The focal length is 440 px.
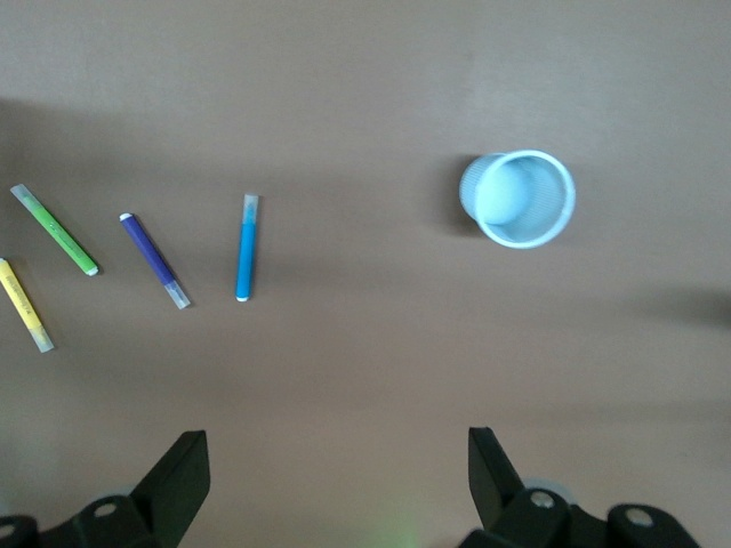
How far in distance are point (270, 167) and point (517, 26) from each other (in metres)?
0.30

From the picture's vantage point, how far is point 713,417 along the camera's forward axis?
1.842ft

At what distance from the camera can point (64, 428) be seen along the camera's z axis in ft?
2.08

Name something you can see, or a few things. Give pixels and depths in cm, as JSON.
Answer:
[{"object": "blue marker", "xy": [246, 248], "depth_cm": 52.4}]

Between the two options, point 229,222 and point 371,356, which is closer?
point 229,222

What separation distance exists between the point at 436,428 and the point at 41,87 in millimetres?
630

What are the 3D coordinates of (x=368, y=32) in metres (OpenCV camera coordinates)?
(0.000, -0.253, 0.457)

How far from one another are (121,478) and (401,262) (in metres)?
0.53

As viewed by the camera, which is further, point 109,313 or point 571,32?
point 109,313

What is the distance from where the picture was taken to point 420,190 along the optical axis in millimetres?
501

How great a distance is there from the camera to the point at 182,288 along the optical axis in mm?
555

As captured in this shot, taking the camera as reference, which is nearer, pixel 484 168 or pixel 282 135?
pixel 484 168

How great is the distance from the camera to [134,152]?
1.669 ft

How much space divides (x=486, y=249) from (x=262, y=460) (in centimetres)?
42.7

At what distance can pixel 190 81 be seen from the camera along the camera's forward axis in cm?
48.2

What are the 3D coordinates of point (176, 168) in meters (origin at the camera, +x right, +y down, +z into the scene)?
(-0.223, -0.125, 0.511)

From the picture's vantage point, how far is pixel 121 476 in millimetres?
653

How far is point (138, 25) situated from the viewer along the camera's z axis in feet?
1.54
